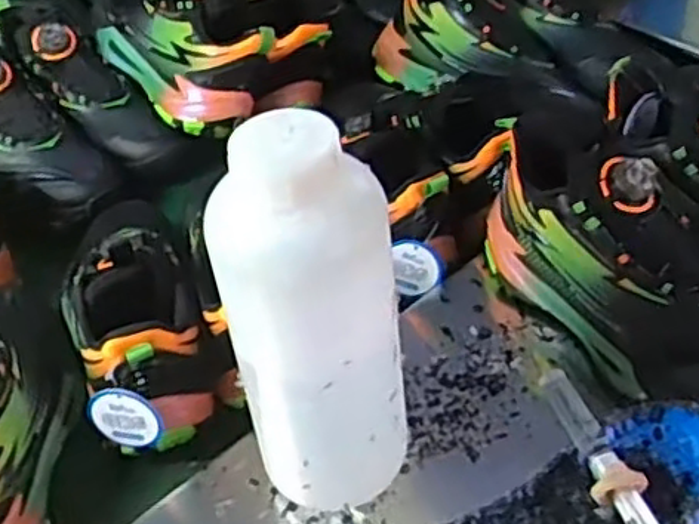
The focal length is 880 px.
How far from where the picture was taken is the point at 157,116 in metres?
0.843

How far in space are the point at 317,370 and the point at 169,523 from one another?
0.560ft

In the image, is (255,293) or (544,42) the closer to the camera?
(255,293)

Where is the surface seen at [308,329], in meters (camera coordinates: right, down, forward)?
(-0.020, 0.033, 0.448)

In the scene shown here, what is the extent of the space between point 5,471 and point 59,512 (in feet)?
0.196

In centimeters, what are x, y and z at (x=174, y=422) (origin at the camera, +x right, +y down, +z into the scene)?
(-11.6, 10.6, 59.8)

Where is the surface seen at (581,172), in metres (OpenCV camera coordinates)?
(0.155, -0.060, 0.582)

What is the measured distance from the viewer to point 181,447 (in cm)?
62.1

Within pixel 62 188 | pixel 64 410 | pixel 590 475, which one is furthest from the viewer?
pixel 62 188

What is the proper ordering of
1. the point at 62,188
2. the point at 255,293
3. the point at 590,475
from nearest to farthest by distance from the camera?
1. the point at 255,293
2. the point at 590,475
3. the point at 62,188

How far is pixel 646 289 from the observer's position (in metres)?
0.564

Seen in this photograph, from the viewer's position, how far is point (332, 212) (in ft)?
1.383

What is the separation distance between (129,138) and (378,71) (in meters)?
0.264

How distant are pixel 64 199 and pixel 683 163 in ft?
1.700

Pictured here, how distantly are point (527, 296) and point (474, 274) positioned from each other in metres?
0.061

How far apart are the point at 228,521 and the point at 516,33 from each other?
0.526 meters

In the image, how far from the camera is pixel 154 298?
59.2 centimetres

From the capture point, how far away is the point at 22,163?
797 mm

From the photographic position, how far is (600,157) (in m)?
0.578

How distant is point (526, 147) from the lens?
0.618m

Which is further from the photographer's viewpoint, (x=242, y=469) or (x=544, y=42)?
(x=544, y=42)

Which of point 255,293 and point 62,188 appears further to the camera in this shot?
point 62,188

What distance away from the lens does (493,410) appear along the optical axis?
599mm
